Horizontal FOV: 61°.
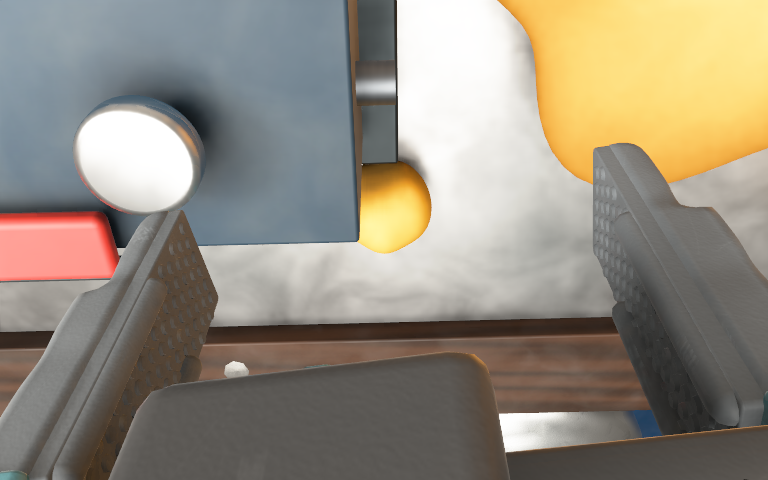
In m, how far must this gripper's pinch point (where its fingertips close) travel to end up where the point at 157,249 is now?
0.054

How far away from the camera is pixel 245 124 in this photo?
0.250m

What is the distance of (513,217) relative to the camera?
0.426 meters

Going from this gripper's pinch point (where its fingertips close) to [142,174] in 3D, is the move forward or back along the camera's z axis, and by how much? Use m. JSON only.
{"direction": "forward", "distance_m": 0.070}

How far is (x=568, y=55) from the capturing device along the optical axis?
29.3 cm

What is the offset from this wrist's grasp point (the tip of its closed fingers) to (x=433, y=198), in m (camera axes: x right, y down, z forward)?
(0.030, -0.024, 0.259)

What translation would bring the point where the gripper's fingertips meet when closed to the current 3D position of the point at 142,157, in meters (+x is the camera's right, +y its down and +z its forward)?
(-0.085, -0.025, 0.066)

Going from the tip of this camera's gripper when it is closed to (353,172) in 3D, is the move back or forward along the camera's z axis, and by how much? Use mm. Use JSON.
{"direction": "forward", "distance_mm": 105}

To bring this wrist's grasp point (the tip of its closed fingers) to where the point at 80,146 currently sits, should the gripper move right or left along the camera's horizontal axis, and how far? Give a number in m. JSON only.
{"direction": "left", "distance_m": 0.105}

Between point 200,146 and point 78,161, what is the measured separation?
4.1 centimetres

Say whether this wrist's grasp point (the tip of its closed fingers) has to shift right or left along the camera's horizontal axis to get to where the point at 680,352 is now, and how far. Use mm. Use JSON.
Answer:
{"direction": "right", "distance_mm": 42}

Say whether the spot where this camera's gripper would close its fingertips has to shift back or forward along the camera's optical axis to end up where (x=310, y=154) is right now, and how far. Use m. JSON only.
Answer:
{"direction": "forward", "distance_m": 0.100}

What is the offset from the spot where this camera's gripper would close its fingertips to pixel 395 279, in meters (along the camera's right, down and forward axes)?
(0.006, 0.030, 0.295)

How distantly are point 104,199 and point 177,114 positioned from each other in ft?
0.137

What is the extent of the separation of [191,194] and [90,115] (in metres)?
0.042

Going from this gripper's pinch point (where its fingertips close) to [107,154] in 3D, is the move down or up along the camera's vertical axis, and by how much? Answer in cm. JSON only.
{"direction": "up", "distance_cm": 2.6}

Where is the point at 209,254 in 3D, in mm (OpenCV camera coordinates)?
(-117, 10, 439)

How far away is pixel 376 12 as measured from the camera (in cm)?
33.0

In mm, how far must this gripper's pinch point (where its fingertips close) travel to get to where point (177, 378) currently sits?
59

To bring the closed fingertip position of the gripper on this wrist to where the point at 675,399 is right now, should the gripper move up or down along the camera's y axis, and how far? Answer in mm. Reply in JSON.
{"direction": "down", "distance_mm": 30}
